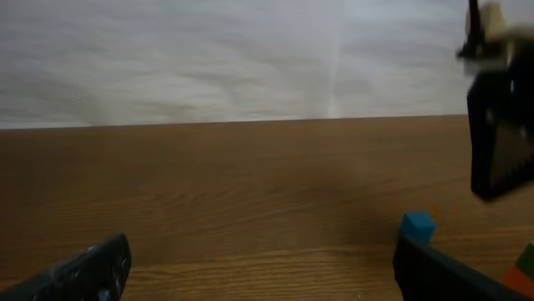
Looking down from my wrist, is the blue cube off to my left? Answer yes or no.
No.
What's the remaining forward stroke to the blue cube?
Roughly 0.185 m.
